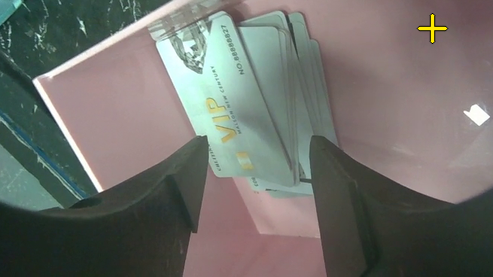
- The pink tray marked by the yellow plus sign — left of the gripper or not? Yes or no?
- no
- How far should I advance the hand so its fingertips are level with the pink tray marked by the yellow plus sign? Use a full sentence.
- The axial distance from the jaws to the pink tray marked by the yellow plus sign is 18 mm.
